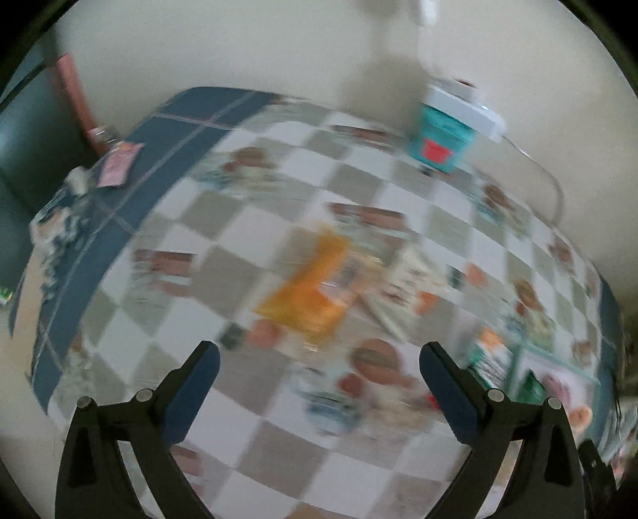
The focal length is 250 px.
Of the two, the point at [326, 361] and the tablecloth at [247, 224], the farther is the tablecloth at [247, 224].
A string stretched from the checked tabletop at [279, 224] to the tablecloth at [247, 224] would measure 4 cm.
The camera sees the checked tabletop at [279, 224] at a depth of 26 cm.
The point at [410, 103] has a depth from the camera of 30 cm.
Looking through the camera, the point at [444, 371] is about 8 cm away.
